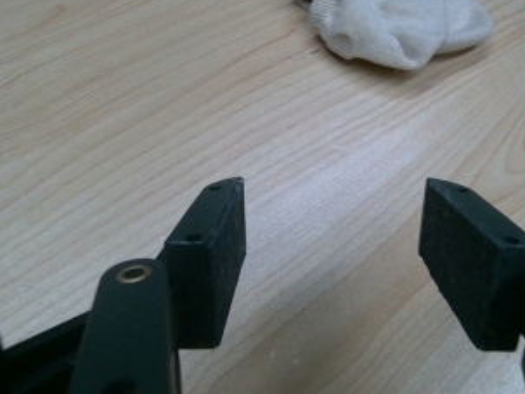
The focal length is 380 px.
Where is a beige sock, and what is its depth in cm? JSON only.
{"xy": [395, 19], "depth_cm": 18.5}
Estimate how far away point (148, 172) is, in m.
0.152
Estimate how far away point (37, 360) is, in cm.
6.0
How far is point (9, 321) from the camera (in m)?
0.120
